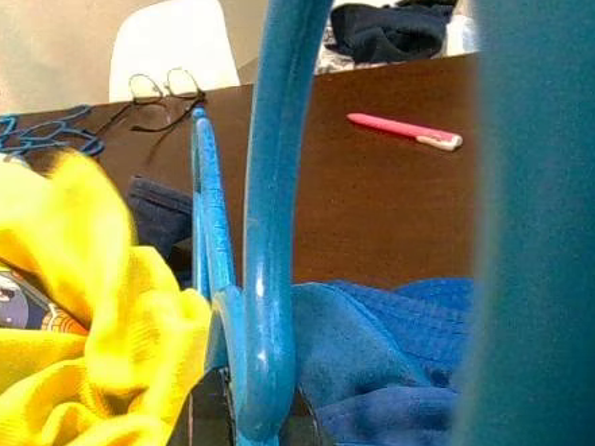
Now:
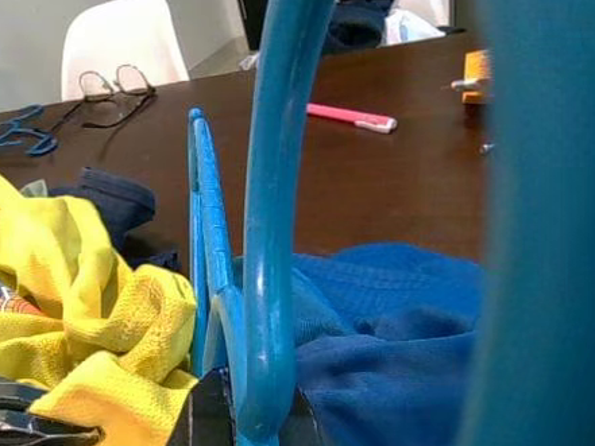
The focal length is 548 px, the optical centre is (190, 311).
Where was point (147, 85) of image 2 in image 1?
[197, 89]
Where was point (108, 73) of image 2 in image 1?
[158, 76]
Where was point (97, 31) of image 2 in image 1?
[149, 33]
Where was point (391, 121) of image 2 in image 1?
[456, 138]
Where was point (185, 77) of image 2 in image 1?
[236, 82]
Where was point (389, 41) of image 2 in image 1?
[450, 49]
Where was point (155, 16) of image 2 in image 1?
[208, 19]
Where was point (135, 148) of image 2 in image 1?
[183, 155]
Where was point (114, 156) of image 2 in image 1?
[161, 162]
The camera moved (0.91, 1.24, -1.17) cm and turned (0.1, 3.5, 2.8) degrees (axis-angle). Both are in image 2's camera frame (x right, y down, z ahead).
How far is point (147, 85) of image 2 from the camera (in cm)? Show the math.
Match in image 1: (197, 89)
Lens distortion: small
With the camera's turn undone = (197, 89) rotated by (-0.1, -3.5, -2.8) degrees = (153, 90)
Disparity in x = 153 - 147 = 6 px, too small to triangulate
Depth by eye ~ 75.0 cm
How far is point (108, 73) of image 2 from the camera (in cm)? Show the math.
Match in image 1: (158, 76)
Lens distortion: small
With the camera's turn undone = (158, 76) rotated by (-0.1, -3.5, -2.8) degrees = (113, 78)
Disparity in x = 113 - 108 = 5 px, too small to triangulate
Depth by eye ~ 91.2 cm
